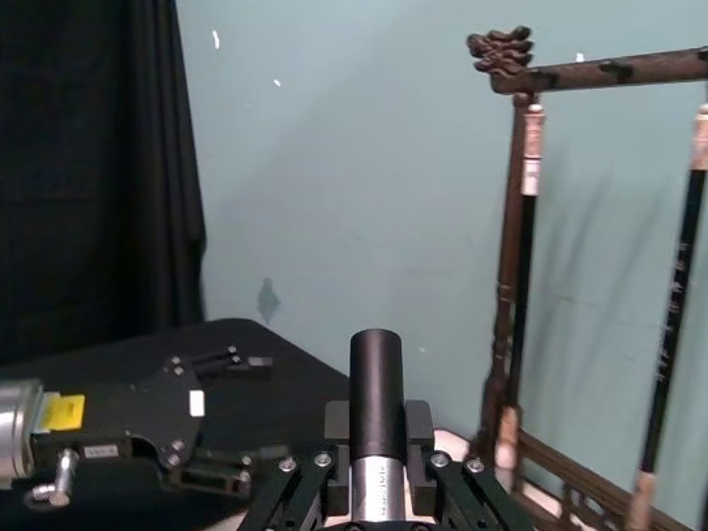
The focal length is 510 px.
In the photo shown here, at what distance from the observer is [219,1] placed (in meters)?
0.74

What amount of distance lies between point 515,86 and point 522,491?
274 mm

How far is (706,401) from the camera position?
0.36 m

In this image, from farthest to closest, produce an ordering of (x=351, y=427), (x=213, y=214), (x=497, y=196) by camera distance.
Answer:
1. (x=213, y=214)
2. (x=497, y=196)
3. (x=351, y=427)

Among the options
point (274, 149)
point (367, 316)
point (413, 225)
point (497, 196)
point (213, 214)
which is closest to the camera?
point (497, 196)

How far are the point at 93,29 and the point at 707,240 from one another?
0.86 metres

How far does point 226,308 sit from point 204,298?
8.0 cm

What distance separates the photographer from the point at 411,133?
0.53 metres

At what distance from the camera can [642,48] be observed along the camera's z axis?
357 mm

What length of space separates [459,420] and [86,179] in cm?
68.7

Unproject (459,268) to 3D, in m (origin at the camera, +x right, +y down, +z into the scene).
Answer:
(0.105, 0.003, 0.509)

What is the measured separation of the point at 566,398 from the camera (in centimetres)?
44.7

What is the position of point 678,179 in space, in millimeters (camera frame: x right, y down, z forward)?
(230, -61, 357)

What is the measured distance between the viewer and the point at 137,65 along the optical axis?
805 mm

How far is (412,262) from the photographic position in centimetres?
55.1

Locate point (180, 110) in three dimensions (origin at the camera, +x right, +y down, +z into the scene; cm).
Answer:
(-28.9, -25.9, 84.7)

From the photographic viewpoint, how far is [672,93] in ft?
1.15

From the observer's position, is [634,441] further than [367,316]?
No

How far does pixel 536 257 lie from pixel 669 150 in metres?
0.14

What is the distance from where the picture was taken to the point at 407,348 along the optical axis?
0.57 metres

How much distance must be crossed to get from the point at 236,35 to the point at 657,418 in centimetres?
68.9

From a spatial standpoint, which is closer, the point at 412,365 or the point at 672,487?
the point at 672,487

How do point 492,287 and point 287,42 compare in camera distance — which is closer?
point 492,287
